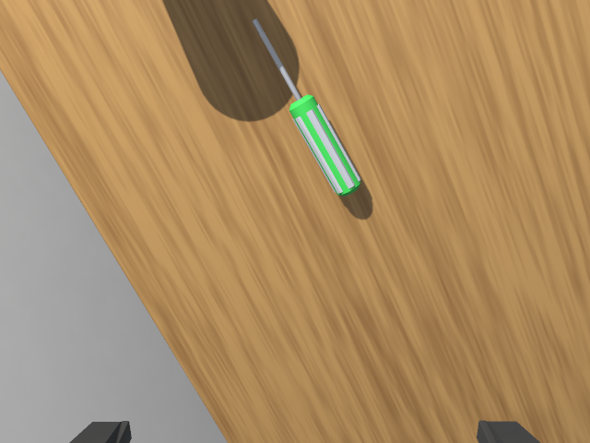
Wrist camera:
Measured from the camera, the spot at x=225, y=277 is 43.7 cm away.
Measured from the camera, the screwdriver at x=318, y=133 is 36.1 cm away.
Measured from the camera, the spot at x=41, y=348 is 75.3 cm away.
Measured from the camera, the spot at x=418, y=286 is 41.8 cm away.
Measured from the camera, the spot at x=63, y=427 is 73.5 cm away.
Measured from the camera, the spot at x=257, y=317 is 44.7 cm away.
